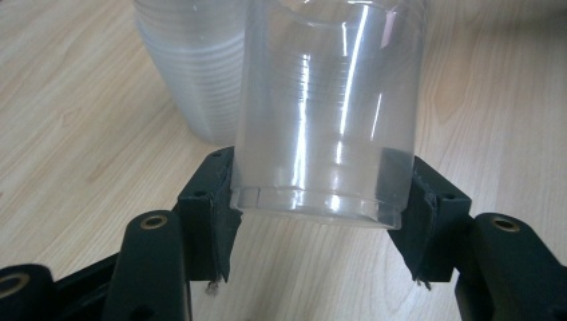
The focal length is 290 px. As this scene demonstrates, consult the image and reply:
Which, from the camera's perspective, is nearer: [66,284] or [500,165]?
[66,284]

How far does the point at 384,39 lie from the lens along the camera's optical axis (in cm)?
7.6

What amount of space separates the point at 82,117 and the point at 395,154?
0.262 m

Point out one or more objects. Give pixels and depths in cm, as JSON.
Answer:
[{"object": "single cup", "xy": [328, 113], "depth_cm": 7.6}]

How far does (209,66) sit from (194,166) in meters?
0.088

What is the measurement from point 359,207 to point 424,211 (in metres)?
0.018

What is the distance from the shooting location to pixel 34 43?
0.289 meters

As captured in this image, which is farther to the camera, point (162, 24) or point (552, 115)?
point (552, 115)

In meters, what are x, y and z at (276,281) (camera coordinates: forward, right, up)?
(0.178, -0.005, -0.074)

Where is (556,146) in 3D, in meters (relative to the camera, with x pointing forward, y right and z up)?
(0.216, 0.205, 0.011)

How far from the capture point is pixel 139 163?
221 millimetres

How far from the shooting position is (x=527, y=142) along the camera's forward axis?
8.61 inches

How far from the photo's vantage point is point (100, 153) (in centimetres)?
22.6

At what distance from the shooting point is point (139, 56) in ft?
0.904

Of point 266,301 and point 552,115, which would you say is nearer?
point 266,301

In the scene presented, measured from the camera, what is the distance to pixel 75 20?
30.4cm

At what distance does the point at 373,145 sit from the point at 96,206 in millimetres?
205

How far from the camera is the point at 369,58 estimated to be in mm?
76
